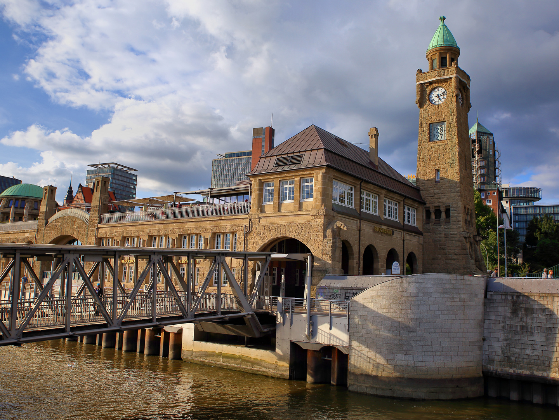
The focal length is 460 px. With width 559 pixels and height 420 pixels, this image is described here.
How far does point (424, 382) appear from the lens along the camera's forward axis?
18.8 meters

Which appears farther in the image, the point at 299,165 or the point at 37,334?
the point at 299,165

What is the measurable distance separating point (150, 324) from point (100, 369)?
821cm

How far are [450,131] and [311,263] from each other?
21.5 metres

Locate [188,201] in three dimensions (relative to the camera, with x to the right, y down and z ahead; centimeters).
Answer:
(-842, -81, 4304)

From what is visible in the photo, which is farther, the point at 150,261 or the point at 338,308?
the point at 338,308

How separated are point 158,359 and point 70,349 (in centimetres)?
676

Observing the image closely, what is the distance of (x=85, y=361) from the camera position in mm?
25687

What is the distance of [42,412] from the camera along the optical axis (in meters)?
16.9

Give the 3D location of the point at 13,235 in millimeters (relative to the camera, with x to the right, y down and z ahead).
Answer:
(-28788, 2757, 50846)

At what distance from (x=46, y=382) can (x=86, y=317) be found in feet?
14.0

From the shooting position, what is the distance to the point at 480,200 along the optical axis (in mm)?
56754

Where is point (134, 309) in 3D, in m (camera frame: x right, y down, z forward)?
(-5.81, 3.98, 18.69)

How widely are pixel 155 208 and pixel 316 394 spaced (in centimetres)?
2625

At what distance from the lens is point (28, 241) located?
49124mm

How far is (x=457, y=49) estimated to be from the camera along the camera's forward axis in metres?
38.5

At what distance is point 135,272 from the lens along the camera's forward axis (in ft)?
67.7

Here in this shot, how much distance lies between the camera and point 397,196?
34.3 metres

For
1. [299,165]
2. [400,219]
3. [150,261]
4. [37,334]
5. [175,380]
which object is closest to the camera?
[37,334]

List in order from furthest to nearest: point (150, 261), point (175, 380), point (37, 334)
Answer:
point (175, 380), point (150, 261), point (37, 334)

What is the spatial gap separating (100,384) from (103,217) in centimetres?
2292

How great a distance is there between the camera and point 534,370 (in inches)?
762

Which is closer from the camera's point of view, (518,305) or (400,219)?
(518,305)
